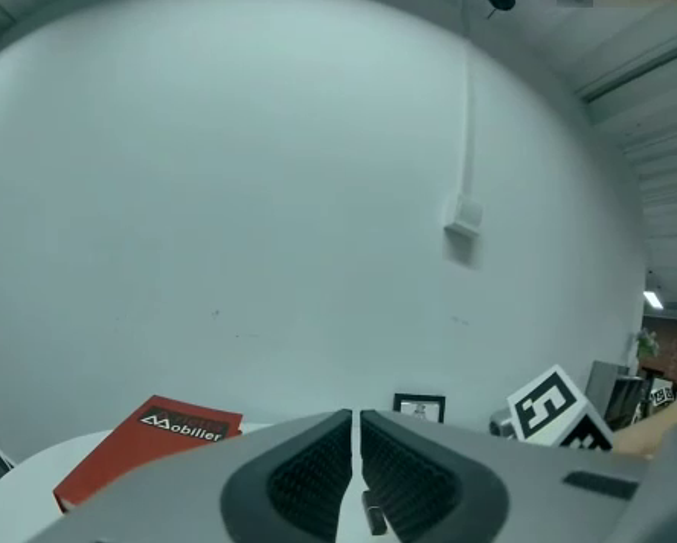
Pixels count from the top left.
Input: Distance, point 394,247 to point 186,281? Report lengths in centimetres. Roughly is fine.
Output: 47 centimetres
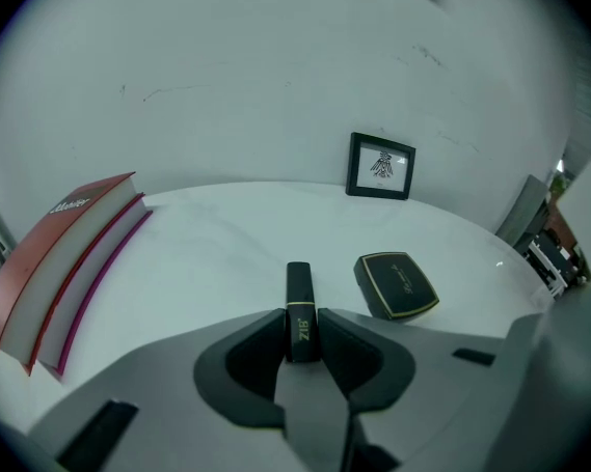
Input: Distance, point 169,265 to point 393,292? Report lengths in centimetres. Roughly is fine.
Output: 21 centimetres
